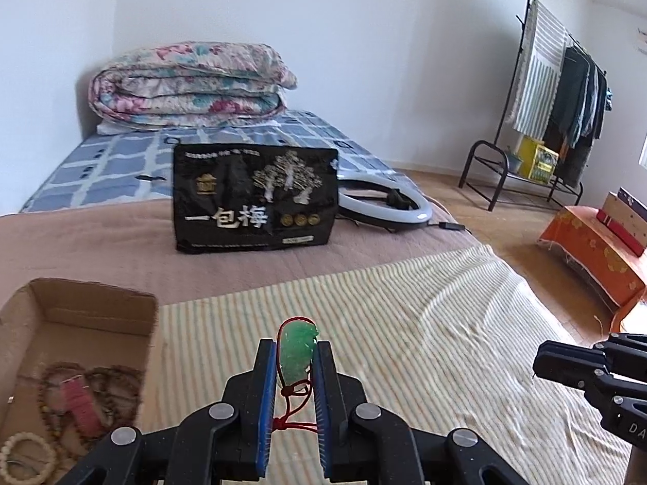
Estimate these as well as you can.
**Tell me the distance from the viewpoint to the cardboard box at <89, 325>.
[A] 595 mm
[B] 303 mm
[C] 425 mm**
B

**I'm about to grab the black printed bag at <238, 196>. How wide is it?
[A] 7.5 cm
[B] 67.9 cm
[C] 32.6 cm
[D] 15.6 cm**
D

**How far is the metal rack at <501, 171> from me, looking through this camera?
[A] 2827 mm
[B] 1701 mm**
B

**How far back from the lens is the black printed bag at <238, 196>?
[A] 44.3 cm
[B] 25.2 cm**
A

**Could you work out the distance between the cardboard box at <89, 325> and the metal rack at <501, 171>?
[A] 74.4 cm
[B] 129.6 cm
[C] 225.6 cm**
C

